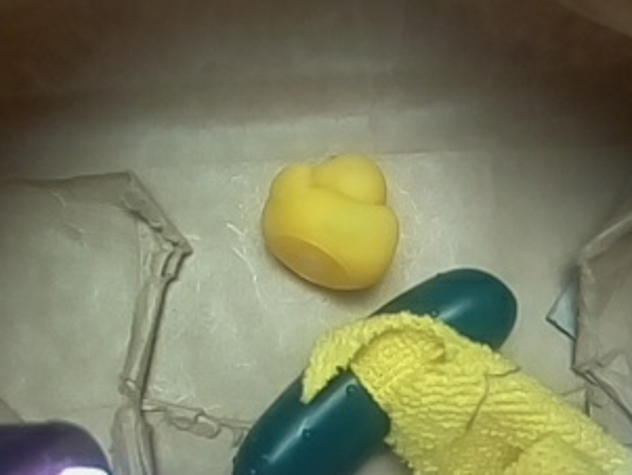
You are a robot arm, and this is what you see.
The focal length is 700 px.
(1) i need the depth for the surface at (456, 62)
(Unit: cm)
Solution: 17.4 cm
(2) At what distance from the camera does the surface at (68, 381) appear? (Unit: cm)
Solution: 16.1 cm
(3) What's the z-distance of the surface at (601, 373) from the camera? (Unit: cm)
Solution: 16.5 cm
